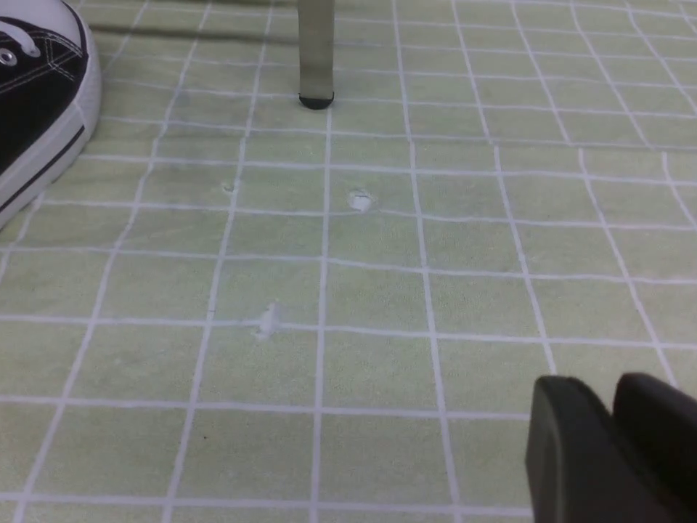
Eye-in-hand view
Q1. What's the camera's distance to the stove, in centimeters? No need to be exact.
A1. stove not visible

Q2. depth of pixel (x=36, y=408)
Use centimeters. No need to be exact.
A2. 25 centimetres

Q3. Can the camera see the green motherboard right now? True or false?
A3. false

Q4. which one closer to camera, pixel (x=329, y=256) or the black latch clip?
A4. not visible

